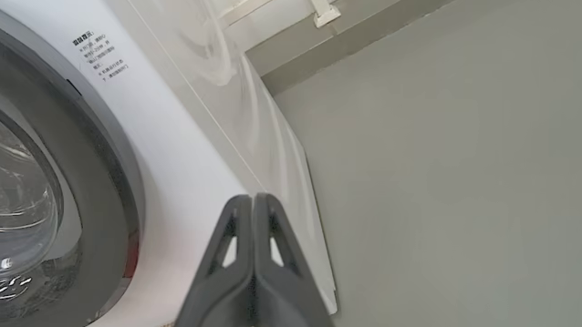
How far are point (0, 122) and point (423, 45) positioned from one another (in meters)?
0.986

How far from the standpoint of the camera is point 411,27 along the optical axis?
4.120ft

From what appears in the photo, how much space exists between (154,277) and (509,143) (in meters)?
0.599

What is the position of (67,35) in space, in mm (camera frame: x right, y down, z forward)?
(-208, -118, 391)

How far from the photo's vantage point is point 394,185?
82.5 cm

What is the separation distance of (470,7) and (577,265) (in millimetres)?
801

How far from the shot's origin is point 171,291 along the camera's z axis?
0.586m

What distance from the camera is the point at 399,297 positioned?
0.648 metres

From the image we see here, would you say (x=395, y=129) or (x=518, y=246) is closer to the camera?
(x=518, y=246)

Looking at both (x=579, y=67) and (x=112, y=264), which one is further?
(x=579, y=67)

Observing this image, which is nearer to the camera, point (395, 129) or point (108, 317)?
point (108, 317)

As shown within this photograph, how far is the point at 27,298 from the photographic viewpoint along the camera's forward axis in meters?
0.534

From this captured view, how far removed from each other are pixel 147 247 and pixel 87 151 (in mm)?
178

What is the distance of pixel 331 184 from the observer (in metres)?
0.908

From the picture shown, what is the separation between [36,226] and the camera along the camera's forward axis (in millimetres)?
547

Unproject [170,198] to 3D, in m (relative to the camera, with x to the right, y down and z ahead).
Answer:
(-0.141, 0.041, 0.502)

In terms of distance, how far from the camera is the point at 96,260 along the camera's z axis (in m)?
0.496

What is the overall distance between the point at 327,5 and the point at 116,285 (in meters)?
1.073

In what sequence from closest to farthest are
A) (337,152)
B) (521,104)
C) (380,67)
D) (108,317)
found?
(108,317) → (521,104) → (337,152) → (380,67)

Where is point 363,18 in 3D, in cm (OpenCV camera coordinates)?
(19.1, -39.5, 125.6)

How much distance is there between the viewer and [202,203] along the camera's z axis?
51.0 cm

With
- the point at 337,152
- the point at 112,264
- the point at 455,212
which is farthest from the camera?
the point at 337,152

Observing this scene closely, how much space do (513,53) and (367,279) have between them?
574mm
